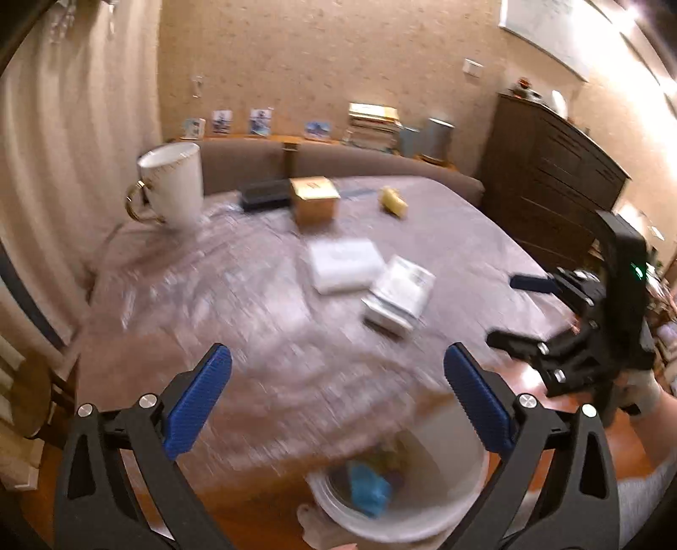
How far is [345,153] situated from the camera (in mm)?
1081

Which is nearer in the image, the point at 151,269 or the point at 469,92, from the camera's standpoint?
the point at 151,269

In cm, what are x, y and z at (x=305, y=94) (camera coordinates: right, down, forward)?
(-15.6, -94.5, 111.6)

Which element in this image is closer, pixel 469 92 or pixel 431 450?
pixel 431 450

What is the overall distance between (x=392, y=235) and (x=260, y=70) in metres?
1.31

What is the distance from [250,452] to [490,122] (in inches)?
62.24

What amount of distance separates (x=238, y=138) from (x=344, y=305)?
1221mm

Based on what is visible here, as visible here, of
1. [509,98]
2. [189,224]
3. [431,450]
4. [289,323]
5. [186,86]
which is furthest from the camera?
[186,86]

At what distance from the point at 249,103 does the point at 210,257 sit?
1.30 metres

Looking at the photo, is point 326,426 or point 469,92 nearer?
point 326,426

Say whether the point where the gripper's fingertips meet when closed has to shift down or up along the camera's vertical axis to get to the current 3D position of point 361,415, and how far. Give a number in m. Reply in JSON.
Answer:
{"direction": "down", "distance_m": 0.078}

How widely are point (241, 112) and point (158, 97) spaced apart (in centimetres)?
65.4

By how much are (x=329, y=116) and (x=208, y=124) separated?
0.70 meters

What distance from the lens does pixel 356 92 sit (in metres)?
1.08

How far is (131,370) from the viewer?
0.17 m

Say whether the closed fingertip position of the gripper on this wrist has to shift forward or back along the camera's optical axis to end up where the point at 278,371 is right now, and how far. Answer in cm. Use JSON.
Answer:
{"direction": "forward", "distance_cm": 7.6}

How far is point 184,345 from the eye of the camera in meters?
0.21

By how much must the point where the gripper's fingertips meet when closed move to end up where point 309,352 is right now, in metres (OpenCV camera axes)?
(-0.023, 0.034, 0.094)

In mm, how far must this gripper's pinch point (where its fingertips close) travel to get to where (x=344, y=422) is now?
96

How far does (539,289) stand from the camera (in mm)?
207

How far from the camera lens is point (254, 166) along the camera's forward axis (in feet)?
3.67

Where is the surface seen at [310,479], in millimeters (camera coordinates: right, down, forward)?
(-18, 147, 145)

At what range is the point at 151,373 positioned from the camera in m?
0.18

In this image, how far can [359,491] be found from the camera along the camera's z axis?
14.0 centimetres

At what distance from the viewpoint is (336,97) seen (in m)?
1.11

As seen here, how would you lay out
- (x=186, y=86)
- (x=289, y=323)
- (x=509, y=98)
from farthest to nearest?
(x=186, y=86)
(x=509, y=98)
(x=289, y=323)

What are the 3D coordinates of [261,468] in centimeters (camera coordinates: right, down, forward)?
(-5.3, 14.1, 14.5)
